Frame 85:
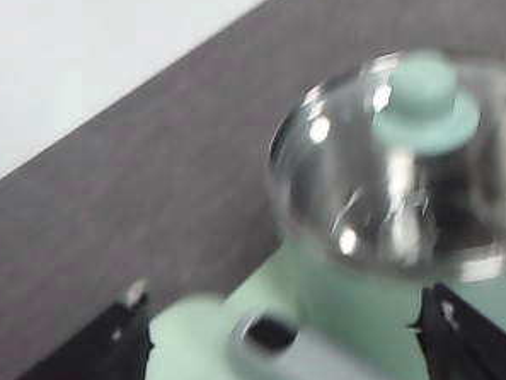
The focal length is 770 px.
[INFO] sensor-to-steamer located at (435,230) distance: 16.8 in
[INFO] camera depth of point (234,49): 30.3 in
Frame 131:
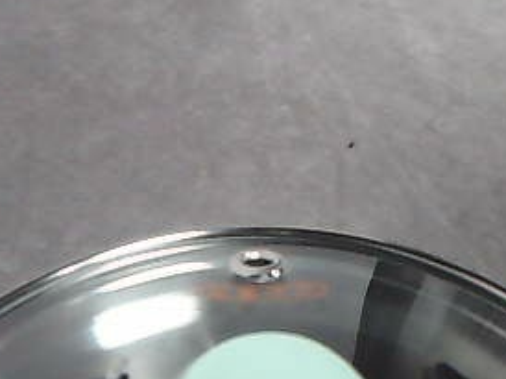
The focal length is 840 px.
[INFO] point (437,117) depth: 19.0 in
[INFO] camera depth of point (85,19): 22.0 in
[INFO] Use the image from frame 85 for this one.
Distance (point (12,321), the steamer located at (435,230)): 11.8 in
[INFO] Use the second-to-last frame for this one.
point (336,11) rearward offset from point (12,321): 9.3 in
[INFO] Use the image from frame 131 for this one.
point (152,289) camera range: 7.5 in
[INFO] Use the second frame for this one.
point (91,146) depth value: 18.0 in
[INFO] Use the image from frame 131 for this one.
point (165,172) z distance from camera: 17.3 in
